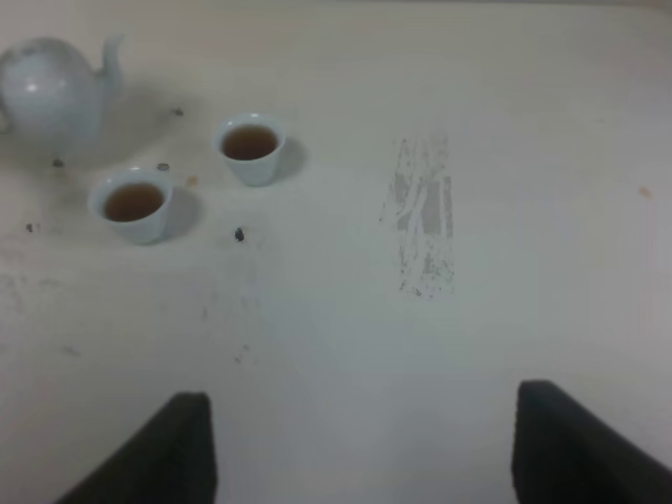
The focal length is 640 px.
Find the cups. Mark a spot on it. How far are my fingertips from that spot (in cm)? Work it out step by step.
Where the fingertips would meet: pixel (351, 412), depth: about 12.0 cm
Cups: pixel (131, 204), depth: about 47.3 cm
Ahead = object depth - fingertip depth = 47.3 - 12.0 = 35.3 cm
Right of the fingertips: about -15.4 cm
Down from the fingertips: about -6.6 cm
Total distance = sqrt(ahead^2 + right^2 + down^2) = sqrt(35.3^2 + (-15.4)^2 + (-6.6)^2) = 39.1 cm
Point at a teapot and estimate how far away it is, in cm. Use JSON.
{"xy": [53, 90], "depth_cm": 42.4}
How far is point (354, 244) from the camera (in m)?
0.48
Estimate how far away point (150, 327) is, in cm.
43.7
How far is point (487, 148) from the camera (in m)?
0.55
